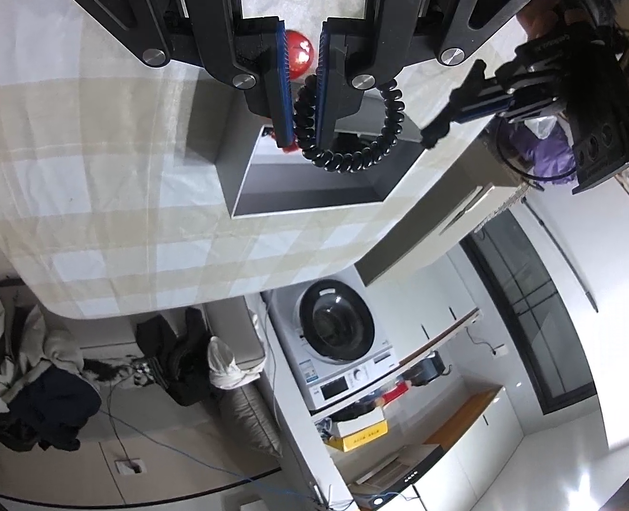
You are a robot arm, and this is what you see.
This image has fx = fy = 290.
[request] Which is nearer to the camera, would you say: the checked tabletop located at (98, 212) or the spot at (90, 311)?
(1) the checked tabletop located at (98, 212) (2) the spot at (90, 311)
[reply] (1)
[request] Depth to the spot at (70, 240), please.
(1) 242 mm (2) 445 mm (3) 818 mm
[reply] (1)
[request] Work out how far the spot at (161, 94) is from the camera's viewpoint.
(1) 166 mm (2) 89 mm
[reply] (1)
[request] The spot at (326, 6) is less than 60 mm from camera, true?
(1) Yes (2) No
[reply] (2)
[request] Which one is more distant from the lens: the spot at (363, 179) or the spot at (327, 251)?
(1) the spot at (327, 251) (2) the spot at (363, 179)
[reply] (1)
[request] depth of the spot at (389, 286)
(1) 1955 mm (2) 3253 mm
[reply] (1)
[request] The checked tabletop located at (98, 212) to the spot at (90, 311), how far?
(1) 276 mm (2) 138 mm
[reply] (1)
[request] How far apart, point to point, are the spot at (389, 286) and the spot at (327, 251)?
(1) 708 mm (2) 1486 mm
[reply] (2)
